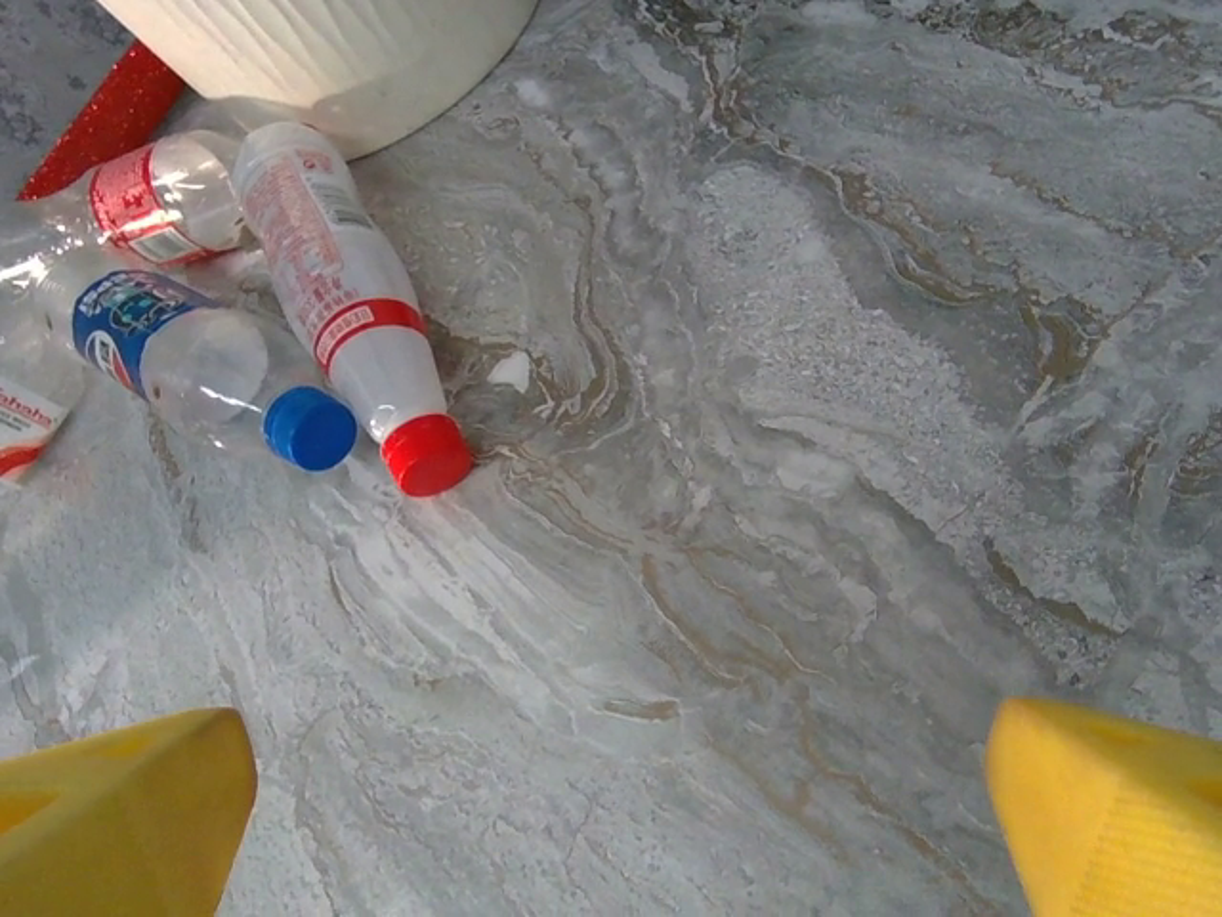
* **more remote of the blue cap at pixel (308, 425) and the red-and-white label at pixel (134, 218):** the red-and-white label
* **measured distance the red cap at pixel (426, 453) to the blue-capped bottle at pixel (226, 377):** 4 inches
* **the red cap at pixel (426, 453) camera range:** 11 inches
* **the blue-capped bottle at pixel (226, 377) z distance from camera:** 12 inches
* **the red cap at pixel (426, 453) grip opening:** 1 inch
